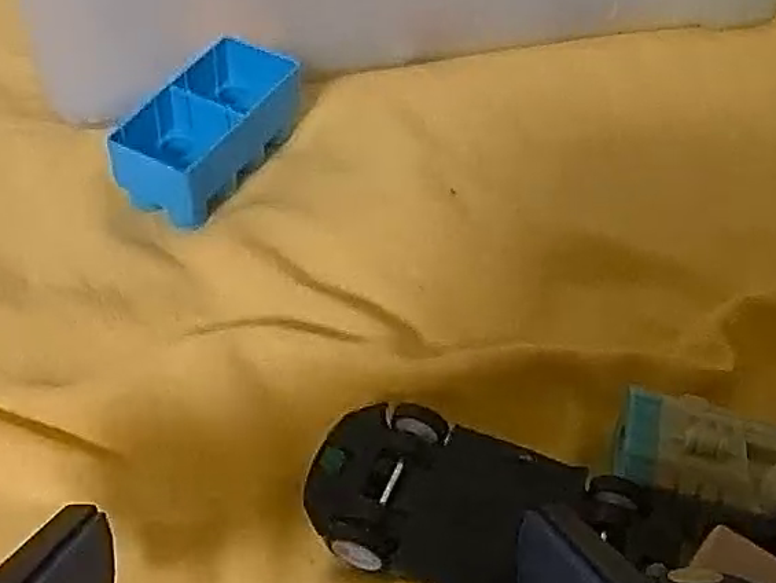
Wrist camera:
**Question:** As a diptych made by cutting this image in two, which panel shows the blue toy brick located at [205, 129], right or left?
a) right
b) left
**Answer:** b

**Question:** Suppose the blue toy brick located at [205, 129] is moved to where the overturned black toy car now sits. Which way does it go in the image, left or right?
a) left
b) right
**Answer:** b

